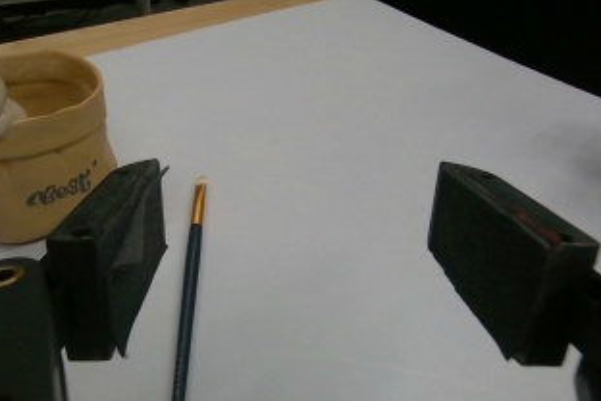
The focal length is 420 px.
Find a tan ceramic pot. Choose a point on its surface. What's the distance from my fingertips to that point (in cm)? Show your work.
Where the fingertips would meet: pixel (294, 194), depth ~ 11.2 cm
Tan ceramic pot: pixel (27, 174), depth ~ 19.9 cm
Ahead = object depth - fingertip depth = 19.9 - 11.2 = 8.7 cm
Right of the fingertips ~ -11.9 cm
Down from the fingertips ~ -0.4 cm
Straight-line distance = sqrt(ahead**2 + right**2 + down**2) = sqrt(8.7**2 + (-11.9)**2 + (-0.4)**2) = 14.7 cm
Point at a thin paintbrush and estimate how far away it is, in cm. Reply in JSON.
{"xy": [195, 234], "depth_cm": 23.8}
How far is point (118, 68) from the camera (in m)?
0.38
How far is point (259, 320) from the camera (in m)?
0.21
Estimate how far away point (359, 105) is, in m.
0.39
